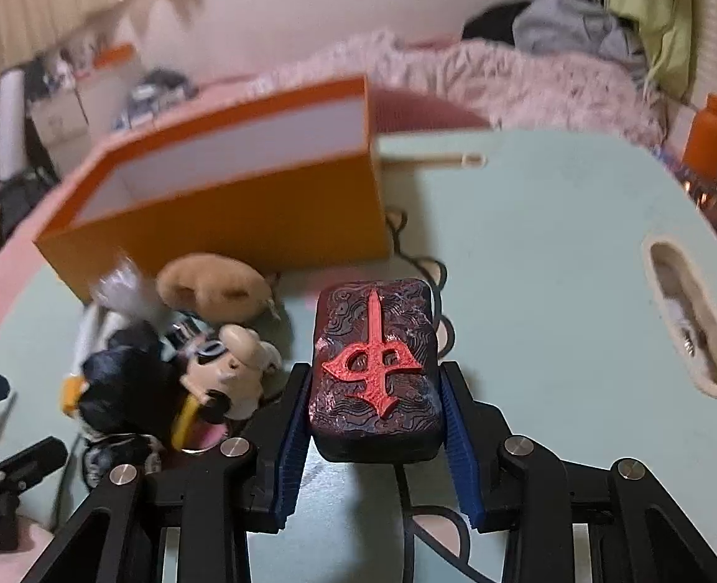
the box at pixel (x=226, y=201) observed depth - 18 centimeters.
depth to the tile at pixel (x=378, y=369) - 11 centimeters.
nearer item, the point at (x=431, y=218) vs the point at (x=302, y=446) - The point at (x=302, y=446).
depth reading for the point at (x=492, y=567) - 10 centimeters.
camera-nearest of the point at (x=234, y=509) and the point at (x=126, y=382) - The point at (x=234, y=509).
the point at (x=603, y=160) depth - 23 centimeters.
the point at (x=189, y=91) depth value - 114 centimeters.
